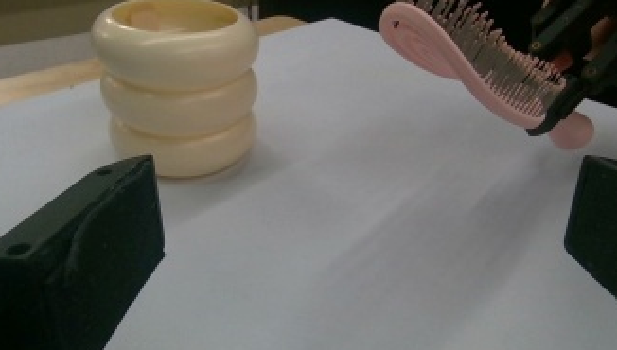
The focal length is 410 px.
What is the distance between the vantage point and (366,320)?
8.32 inches

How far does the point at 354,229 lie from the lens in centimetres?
26.3

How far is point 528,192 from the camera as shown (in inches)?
12.23

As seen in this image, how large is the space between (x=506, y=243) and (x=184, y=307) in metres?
0.200

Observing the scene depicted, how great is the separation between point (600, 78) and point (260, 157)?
0.231 m

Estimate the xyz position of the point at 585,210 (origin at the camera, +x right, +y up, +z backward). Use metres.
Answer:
(0.061, -0.008, -0.088)

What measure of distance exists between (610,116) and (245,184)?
40.0cm

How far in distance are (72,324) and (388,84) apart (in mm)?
422

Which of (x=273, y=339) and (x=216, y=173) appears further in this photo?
(x=216, y=173)

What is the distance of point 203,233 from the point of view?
250 millimetres

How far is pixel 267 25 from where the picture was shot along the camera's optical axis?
0.634 m

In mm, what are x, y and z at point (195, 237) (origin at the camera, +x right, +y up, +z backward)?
(-67, -37, -248)

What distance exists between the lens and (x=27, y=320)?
0.059 metres

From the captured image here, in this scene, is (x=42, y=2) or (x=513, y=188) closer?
(x=513, y=188)

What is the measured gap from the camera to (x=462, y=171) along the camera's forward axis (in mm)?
327

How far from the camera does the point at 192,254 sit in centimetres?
23.7

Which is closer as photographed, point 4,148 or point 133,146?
point 133,146
